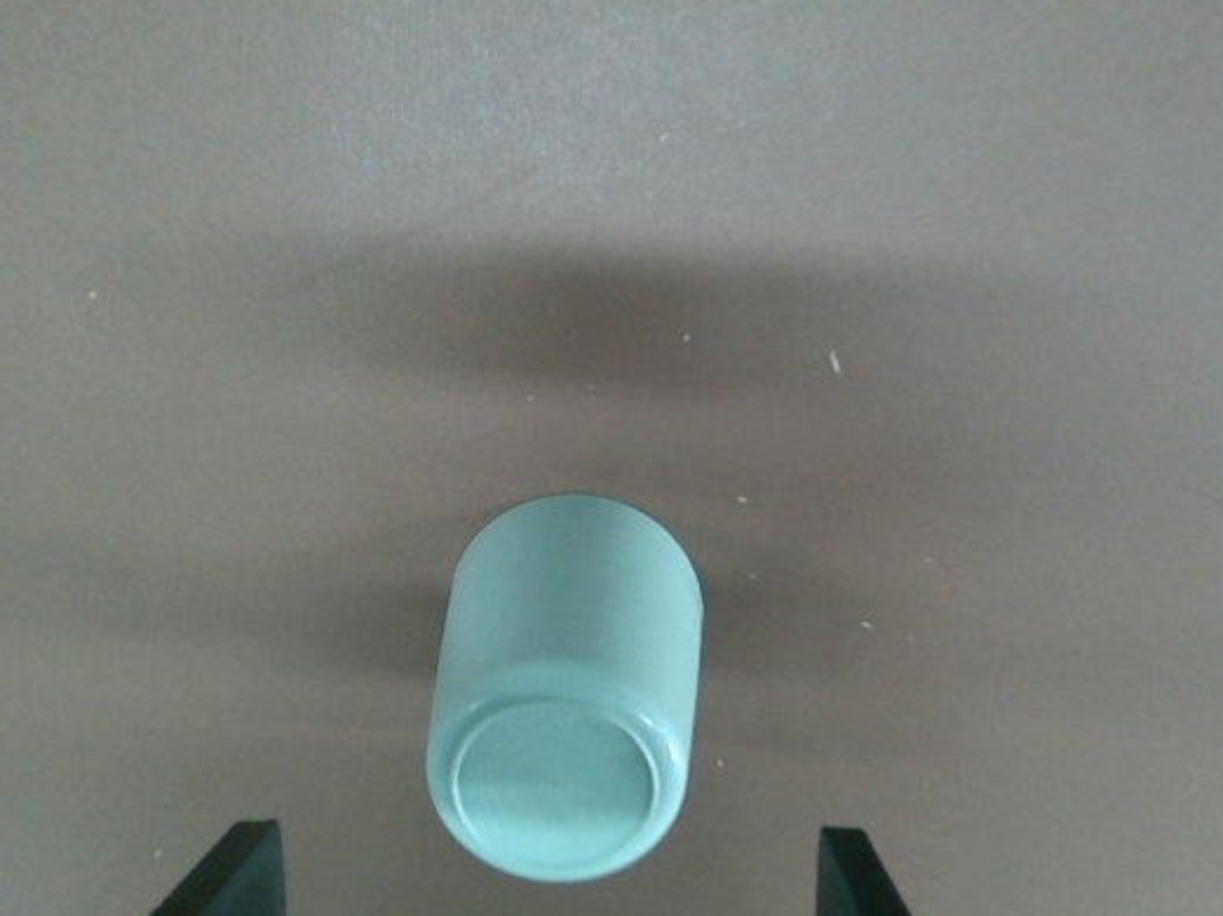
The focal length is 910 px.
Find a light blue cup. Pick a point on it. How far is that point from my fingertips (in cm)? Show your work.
Where the fingertips would meet: pixel (561, 848), depth: about 16.4 cm
Light blue cup: pixel (564, 701), depth: about 18.3 cm
Ahead = object depth - fingertip depth = 18.3 - 16.4 = 1.9 cm
Right of the fingertips: about -0.1 cm
Down from the fingertips: about -2.3 cm
Total distance = sqrt(ahead^2 + right^2 + down^2) = sqrt(1.9^2 + (-0.1)^2 + (-2.3)^2) = 3.0 cm
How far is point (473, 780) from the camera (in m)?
0.191
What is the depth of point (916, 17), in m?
0.213
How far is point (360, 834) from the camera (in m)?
0.297
